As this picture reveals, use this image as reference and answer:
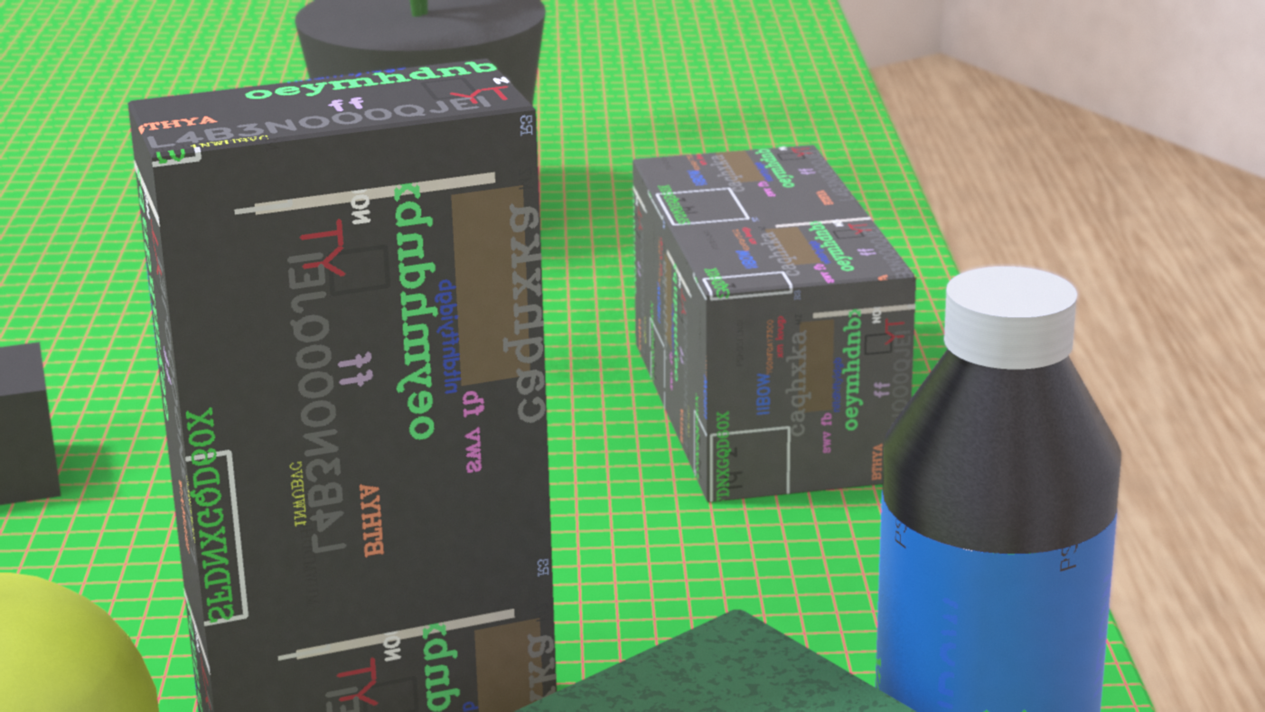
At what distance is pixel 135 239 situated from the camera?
36.23 inches

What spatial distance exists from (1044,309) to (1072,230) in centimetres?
293.5

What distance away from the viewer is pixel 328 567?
0.540 meters

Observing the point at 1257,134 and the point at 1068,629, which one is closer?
the point at 1068,629

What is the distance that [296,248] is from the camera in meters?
0.505

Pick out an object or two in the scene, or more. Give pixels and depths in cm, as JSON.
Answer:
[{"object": "bottle", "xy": [998, 512], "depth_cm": 51.6}]

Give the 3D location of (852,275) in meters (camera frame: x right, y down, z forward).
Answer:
(0.068, -0.025, 0.689)

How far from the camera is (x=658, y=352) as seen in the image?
772 mm

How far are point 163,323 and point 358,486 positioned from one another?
6.0cm

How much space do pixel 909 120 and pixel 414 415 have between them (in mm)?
3391

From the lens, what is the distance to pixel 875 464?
714mm

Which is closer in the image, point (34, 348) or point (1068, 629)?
point (1068, 629)

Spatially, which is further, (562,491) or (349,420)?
(562,491)

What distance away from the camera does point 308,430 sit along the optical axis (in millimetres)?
524

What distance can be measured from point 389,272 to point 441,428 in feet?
0.142

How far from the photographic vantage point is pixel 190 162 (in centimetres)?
48.9

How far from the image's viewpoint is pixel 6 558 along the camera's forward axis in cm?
68.5

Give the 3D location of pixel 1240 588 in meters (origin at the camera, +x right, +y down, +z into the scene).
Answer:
(0.661, 0.253, 2.439)
